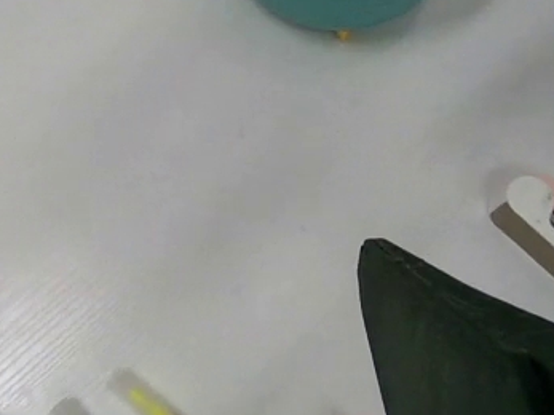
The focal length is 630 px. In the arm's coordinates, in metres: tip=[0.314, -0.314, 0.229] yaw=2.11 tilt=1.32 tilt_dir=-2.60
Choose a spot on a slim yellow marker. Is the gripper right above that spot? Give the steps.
Slim yellow marker: at (154, 407)
Spot straight below the gripper: (185, 369)
Gap right in the picture ≈ -0.015 m
Gap up in the picture ≈ -0.020 m
Picture right, in the arm's axes = (cos(yaw), sin(yaw)) = (cos(2.11), sin(2.11)) = (-0.513, 0.858)
Picture up, in the arm's axes = (-sin(yaw), cos(yaw)) = (-0.858, -0.513)
Move = gap right × picture right + gap up × picture up = -0.015 × (-0.513, 0.858) + (-0.020) × (-0.858, -0.513) = (0.025, -0.003) m
Target = tip + move = (0.314, -0.314) + (0.025, -0.003) = (0.339, -0.317) m
Length of the move = √(0.025² + (-0.003)²) = 0.025 m
Lined up (within 0.02 m)? 0.025 ≥ 0.02, so no
